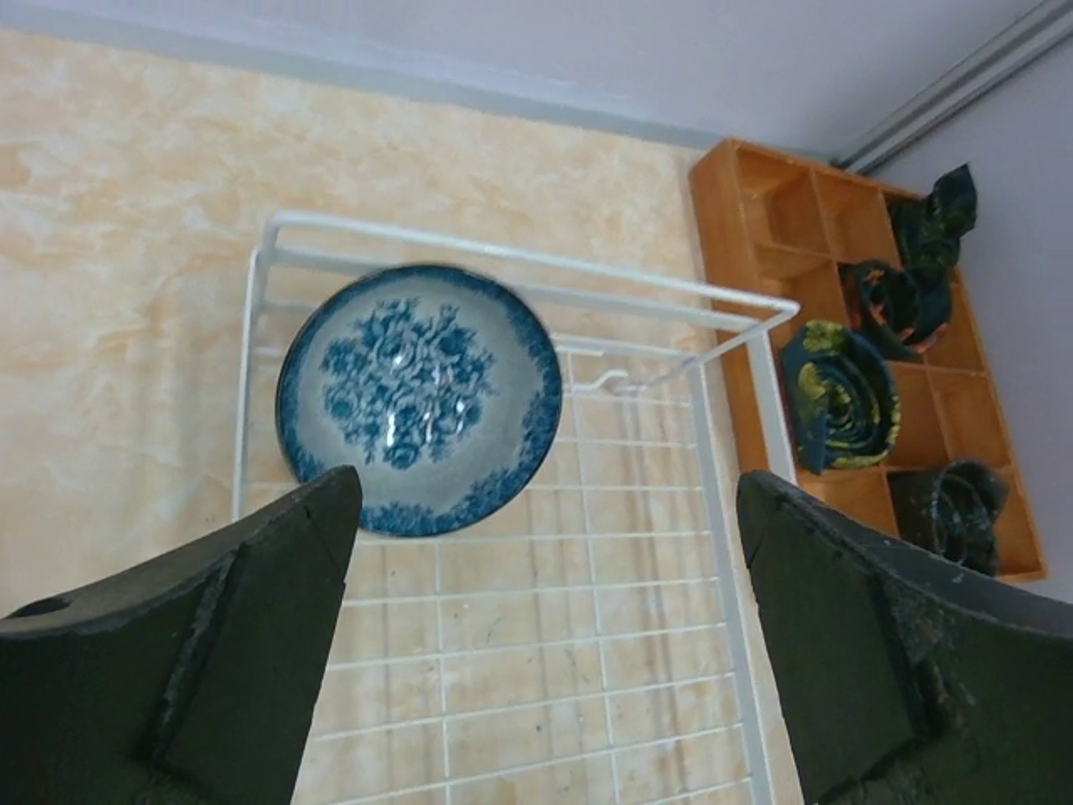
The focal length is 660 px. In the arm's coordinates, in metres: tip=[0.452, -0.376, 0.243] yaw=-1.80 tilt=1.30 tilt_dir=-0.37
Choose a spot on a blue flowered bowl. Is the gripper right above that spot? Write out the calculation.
Blue flowered bowl: pixel (423, 381)
Spot straight below the gripper: (365, 590)
Offset right in the image: about 0.005 m
Offset up in the image: about 0.089 m
Image right, in the arm's axes = (cos(yaw), sin(yaw)) = (cos(-1.80), sin(-1.80)) = (-0.227, -0.974)
Image up, in the arm's axes = (-sin(yaw), cos(yaw)) = (0.974, -0.227)
Move = offset right * image right + offset up * image up = 0.005 * (-0.227, -0.974) + 0.089 * (0.974, -0.227) = (0.086, -0.025) m
Target = tip + move = (0.452, -0.376) + (0.086, -0.025) = (0.538, -0.401) m
Length of the move = sqrt(0.086^2 + (-0.025)^2) = 0.090 m
Lined up (within 0.02 m)? 0.090 >= 0.02, so no
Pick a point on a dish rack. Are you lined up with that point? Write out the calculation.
Dish rack: pixel (549, 653)
Spot straight below the gripper: (365, 590)
Offset right in the image: about 0.106 m
Offset up in the image: about -0.029 m
Image right, in the arm's axes = (cos(yaw), sin(yaw)) = (cos(-1.80), sin(-1.80)) = (-0.227, -0.974)
Image up, in the arm's axes = (-sin(yaw), cos(yaw)) = (0.974, -0.227)
Move = offset right * image right + offset up * image up = 0.106 * (-0.227, -0.974) + (-0.029) * (0.974, -0.227) = (-0.052, -0.097) m
Target = tip + move = (0.452, -0.376) + (-0.052, -0.097) = (0.400, -0.473) m
Length of the move = sqrt((-0.052)^2 + (-0.097)^2) = 0.110 m
Lined up (within 0.02 m)? 0.110 >= 0.02, so no
